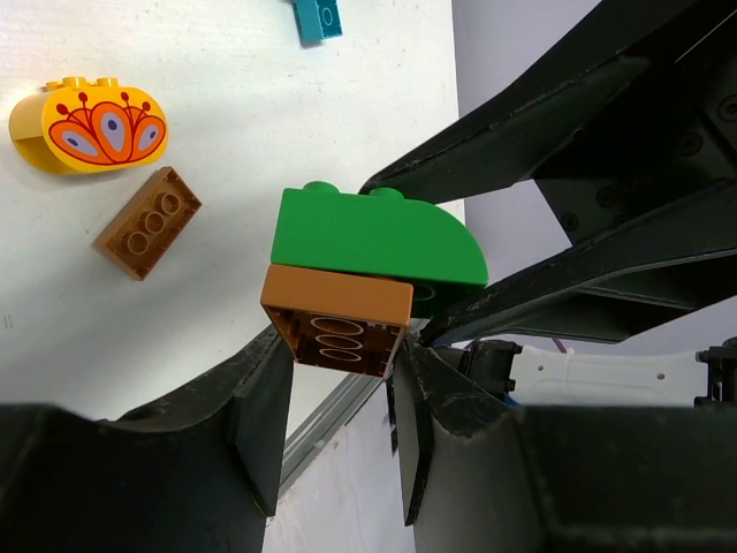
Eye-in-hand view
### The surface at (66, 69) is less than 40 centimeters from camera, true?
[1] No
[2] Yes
[2] Yes

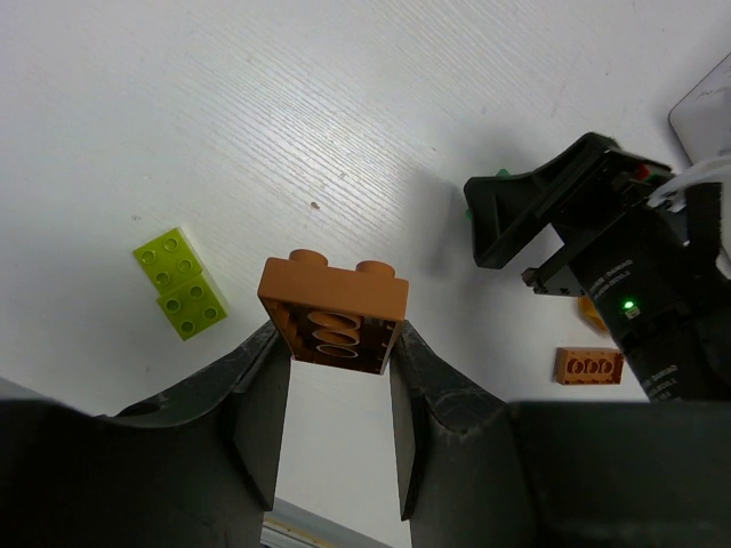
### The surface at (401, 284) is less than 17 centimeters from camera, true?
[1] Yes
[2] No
[1] Yes

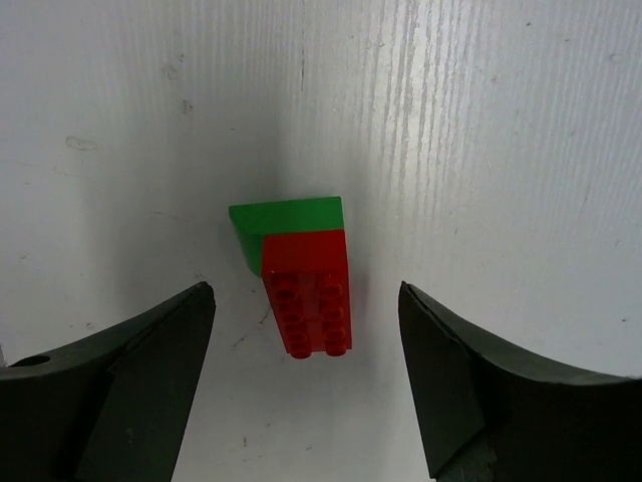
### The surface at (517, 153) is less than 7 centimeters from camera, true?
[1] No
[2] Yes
[1] No

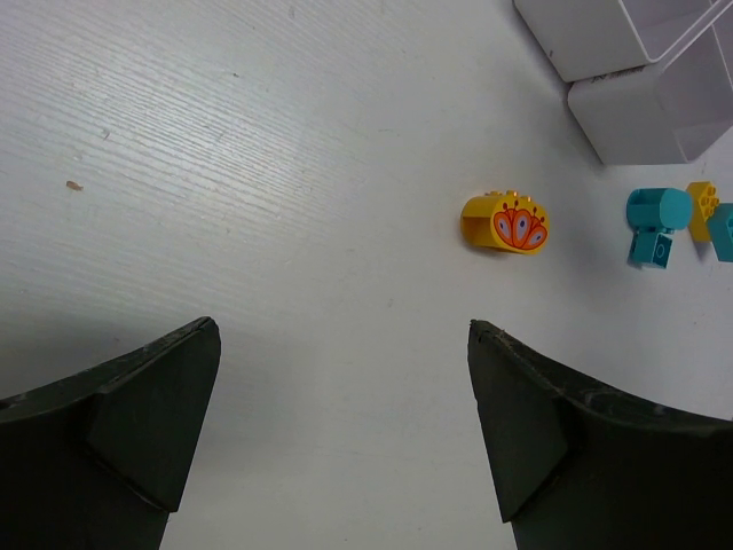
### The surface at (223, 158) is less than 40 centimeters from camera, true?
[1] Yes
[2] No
[1] Yes

